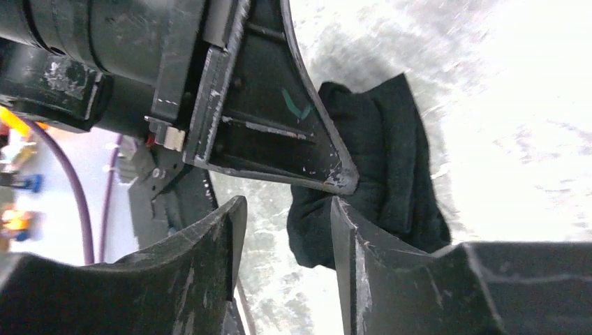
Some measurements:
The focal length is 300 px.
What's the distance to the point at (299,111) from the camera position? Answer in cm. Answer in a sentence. The distance between the lens and the point at (299,111) is 14.1 centimetres.
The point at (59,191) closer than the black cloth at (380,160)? No
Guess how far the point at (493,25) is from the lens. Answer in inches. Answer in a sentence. Relative to the camera, the point at (493,25) sits at a depth of 6.6 inches.
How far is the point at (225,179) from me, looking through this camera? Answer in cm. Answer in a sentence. In this image, the depth of the point at (225,179) is roughly 27.3 centimetres.
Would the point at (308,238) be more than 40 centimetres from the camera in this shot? No
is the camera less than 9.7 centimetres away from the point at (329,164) No
